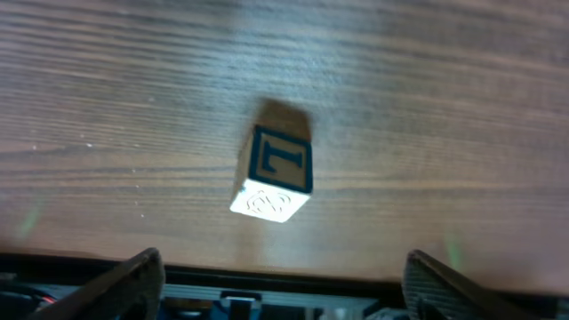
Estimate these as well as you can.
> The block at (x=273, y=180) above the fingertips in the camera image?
yes
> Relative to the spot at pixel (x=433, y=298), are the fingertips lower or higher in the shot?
higher
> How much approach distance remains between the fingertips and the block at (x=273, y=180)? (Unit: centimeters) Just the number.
3.1
